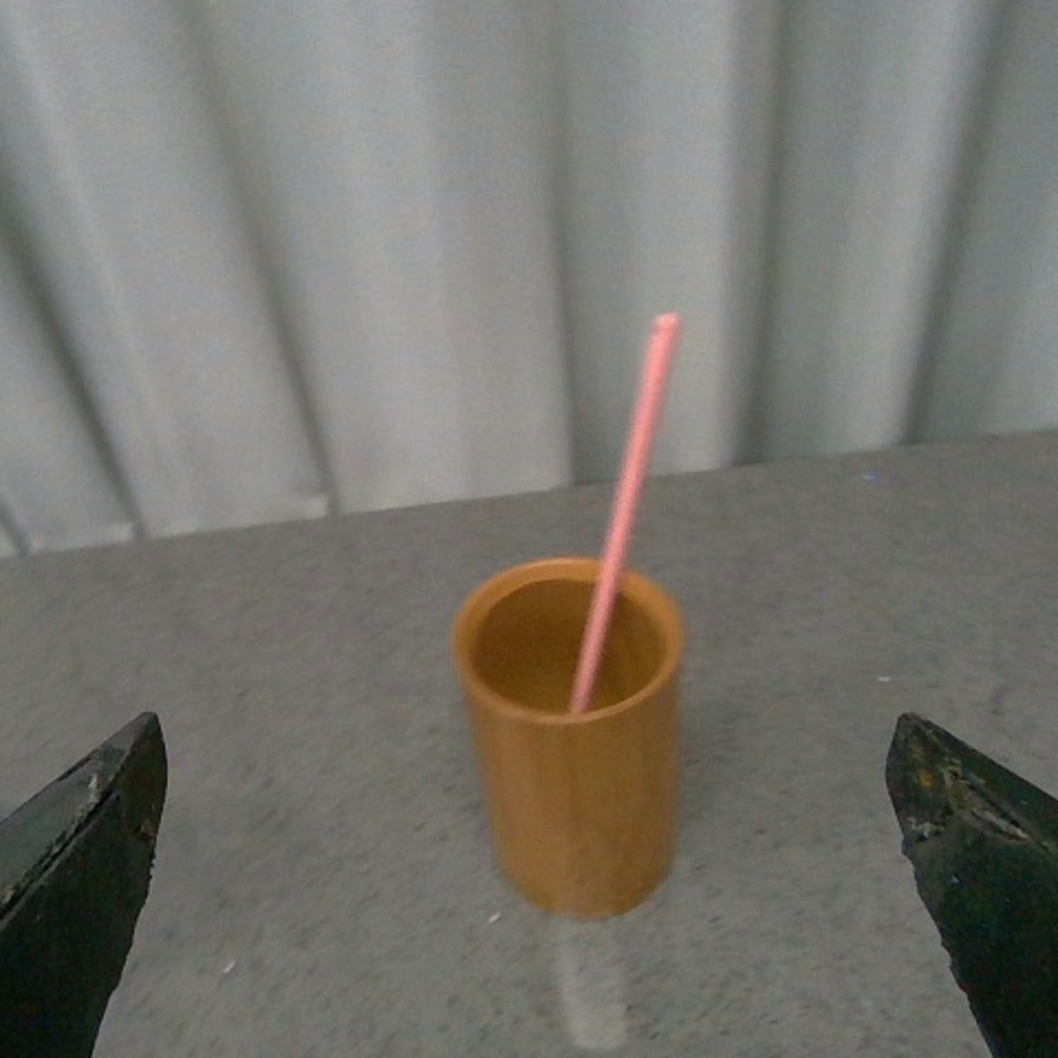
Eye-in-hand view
open gripper how much for the cup at (583, 787)? A rough figure will do.
That'd be about 7 cm.
Let me know the length of the cup at (583, 787). A rough figure will do.
My estimate is 15 cm.
